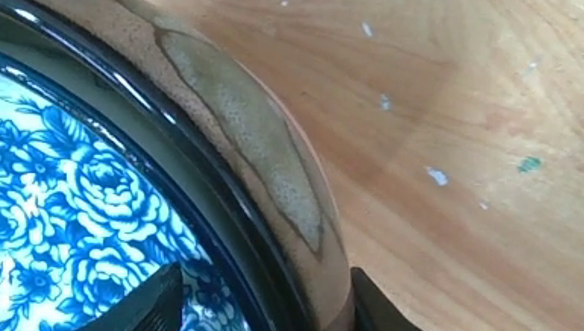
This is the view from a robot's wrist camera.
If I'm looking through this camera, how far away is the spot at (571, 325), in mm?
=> around 191 millimetres
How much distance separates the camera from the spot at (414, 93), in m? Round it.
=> around 0.19 metres
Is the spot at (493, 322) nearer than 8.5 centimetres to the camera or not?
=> no
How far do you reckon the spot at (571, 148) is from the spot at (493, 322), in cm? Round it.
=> around 6 centimetres
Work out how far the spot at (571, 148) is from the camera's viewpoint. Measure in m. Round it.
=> around 0.18 metres
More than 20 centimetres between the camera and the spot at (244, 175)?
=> no
